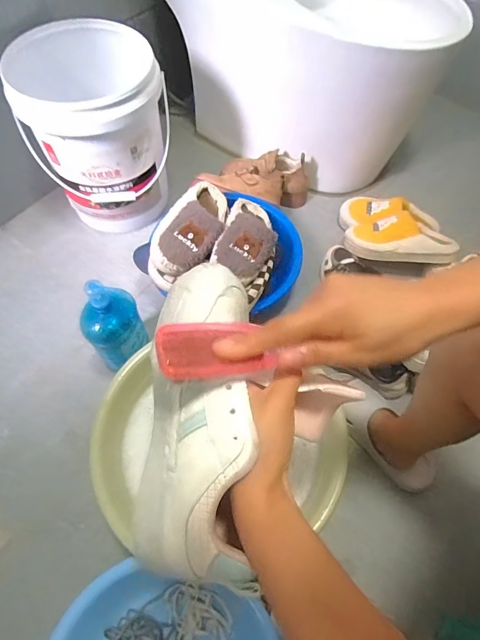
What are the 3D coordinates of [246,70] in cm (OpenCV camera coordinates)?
(1.5, -59.0, 94.4)

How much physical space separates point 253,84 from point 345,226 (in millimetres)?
411

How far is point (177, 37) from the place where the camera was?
103.7cm

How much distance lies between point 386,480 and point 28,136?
0.977 metres

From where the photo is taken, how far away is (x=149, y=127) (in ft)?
2.713

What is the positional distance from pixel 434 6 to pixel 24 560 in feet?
4.565

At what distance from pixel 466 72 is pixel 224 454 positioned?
1.307 meters

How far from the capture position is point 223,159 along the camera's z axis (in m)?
1.161

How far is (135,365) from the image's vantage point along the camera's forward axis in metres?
0.662

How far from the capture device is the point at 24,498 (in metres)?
0.709

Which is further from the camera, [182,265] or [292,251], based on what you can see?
[292,251]

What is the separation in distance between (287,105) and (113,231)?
533 millimetres

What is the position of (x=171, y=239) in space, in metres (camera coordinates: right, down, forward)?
(-0.135, -0.160, 0.779)

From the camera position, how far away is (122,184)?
0.876 meters

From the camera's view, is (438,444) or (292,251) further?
(292,251)

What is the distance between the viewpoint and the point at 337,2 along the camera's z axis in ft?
3.201

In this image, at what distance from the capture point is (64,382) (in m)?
0.816

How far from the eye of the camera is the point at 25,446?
0.747 metres

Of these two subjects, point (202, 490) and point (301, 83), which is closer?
point (202, 490)

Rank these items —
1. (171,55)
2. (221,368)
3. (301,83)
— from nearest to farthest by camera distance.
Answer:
(221,368) → (301,83) → (171,55)

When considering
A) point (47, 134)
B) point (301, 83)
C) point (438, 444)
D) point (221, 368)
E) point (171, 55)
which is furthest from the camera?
point (171, 55)

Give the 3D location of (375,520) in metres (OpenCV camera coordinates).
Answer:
(0.250, 0.368, 0.692)

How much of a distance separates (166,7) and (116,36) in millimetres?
249
